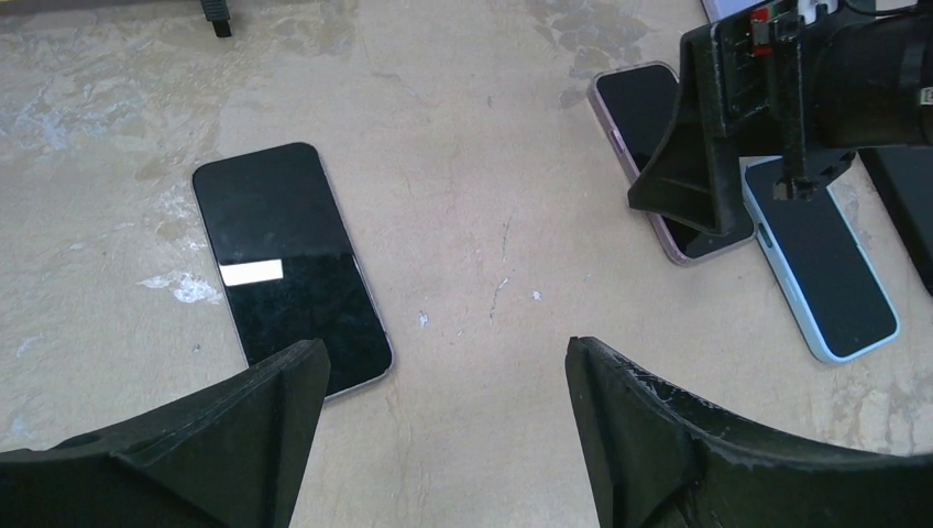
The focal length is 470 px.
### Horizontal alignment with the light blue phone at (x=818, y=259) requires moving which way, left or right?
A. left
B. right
B.

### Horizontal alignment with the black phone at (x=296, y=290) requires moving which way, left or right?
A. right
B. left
B.

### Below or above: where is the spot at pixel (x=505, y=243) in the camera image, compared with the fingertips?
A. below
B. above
B.

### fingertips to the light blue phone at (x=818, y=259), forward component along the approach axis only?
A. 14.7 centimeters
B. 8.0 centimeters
A.

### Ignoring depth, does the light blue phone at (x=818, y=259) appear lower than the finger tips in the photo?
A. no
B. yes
A.

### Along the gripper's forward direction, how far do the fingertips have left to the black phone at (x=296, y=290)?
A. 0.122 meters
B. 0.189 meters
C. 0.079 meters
C.

